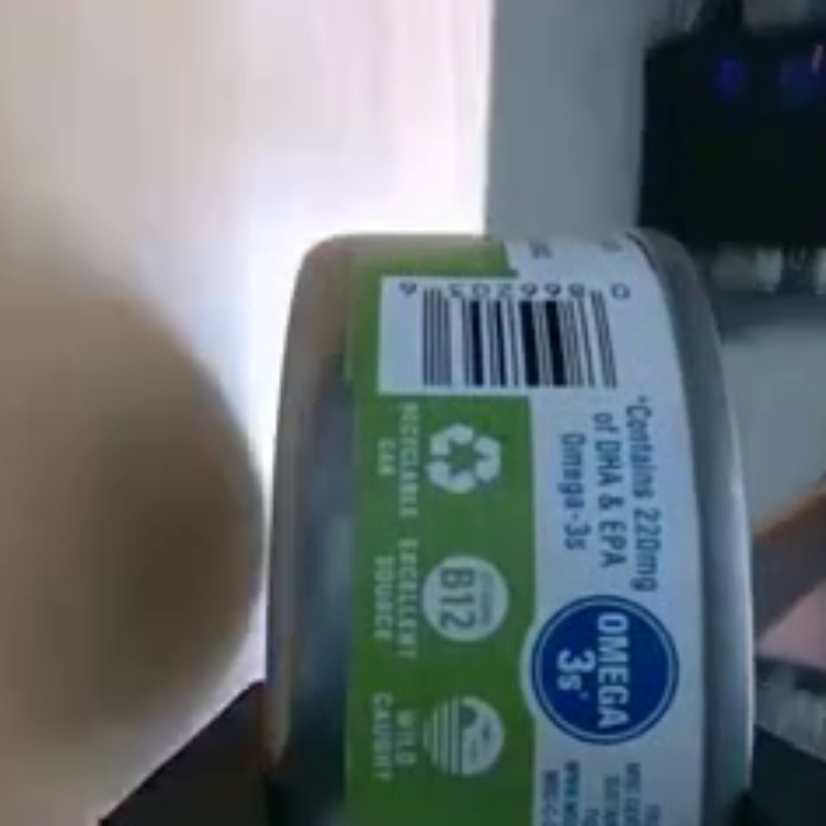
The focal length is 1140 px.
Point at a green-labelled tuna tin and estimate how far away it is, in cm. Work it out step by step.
Position in the image: (512, 533)
Endpoints: (271, 657), (747, 657)
Size in the image = 747 − 271 = 476 px
Physical size ≈ 3.3 cm
Depth = focal length × physical size / size in the image = 1140 × 3.3 / 476 = 7.9 cm
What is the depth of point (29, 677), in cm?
13.4
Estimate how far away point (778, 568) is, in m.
3.076
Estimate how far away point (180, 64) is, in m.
0.140
